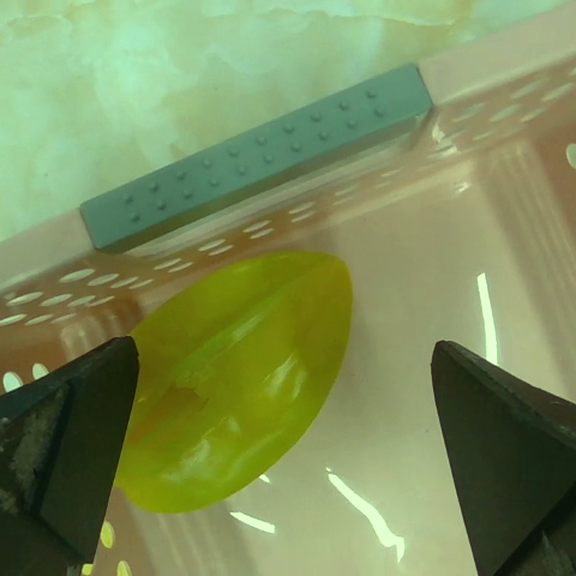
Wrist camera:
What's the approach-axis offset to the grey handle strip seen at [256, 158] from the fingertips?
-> 1.0cm
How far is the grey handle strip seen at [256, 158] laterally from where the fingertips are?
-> 0.5cm to the left
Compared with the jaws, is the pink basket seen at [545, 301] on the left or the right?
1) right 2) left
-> 1
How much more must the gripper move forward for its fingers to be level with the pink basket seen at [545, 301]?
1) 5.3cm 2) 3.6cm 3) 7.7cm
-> 2
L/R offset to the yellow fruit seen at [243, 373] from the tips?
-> 1.0cm to the left
